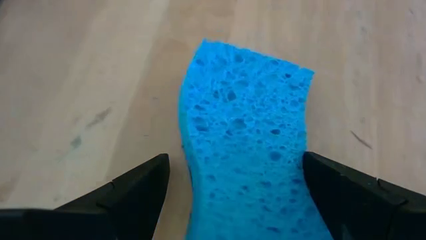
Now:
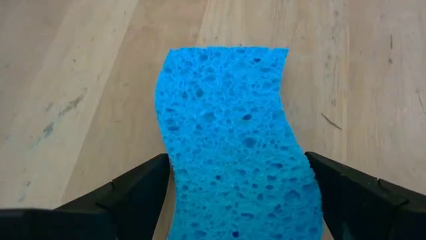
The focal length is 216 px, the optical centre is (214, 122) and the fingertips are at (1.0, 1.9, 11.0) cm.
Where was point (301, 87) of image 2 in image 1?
[330, 104]
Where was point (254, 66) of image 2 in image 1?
[285, 81]
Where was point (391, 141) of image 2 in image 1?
[424, 160]
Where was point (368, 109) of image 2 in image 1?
[398, 128]
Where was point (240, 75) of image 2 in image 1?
[272, 86]
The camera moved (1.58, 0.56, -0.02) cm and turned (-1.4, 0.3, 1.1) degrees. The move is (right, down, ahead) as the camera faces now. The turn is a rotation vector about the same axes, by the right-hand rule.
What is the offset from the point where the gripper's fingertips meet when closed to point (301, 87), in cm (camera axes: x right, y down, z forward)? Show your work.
Match in image 1: (330, 104)
Lens distortion: small
Corrected for the turn = (330, 104) rotated by (1.4, -0.3, -1.1) degrees = (328, 97)
Shift in x = 328 - 301 = 27 px
Pixels from centre = 328 - 214 = 114 px
Depth = (focal length * move right - pixels from centre * move ahead) / shift = (216 * 1.58 - 114 * (-0.02)) / 27 = (341.28 - (-2.28)) / 27 = 343.56 / 27 = 12.7 cm
Right of the camera = (x - centre x) * depth / focal length = (301 - 214) * 12.7 / 216 = 5.1 cm
Down from the camera = (y - centre y) * depth / focal length = (87 - 122) * 12.7 / 216 = -2.1 cm
From the fingertips = (right, down, depth) - fingertips = (5.1, -2.1, 12.7) - (1.0, 1.9, 11.0) = (4.1, -4.0, 1.7) cm
Is that point where the fingertips would close? no
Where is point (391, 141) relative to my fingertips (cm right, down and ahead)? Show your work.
Match in image 1: (424, 160)
Lens distortion: small
Corrected for the turn = (424, 160) rotated by (1.4, -0.3, -1.1) degrees = (422, 150)
Shift in x = 422 - 391 = 31 px
Pixels from centre = 422 - 214 = 208 px
Depth = (focal length * move right - pixels from centre * move ahead) / shift = (216 * 1.58 - 208 * (-0.02)) / 31 = (341.28 - (-4.16)) / 31 = 345.44 / 31 = 11.1 cm
Right of the camera = (x - centre x) * depth / focal length = (391 - 214) * 11.1 / 216 = 9.1 cm
Down from the camera = (y - centre y) * depth / focal length = (141 - 122) * 11.1 / 216 = 1.0 cm
From the fingertips = (right, down, depth) - fingertips = (9.1, 1.0, 11.1) - (1.0, 1.9, 11.0) = (8.1, -0.9, 0.1) cm
Is that point where the fingertips would close? no
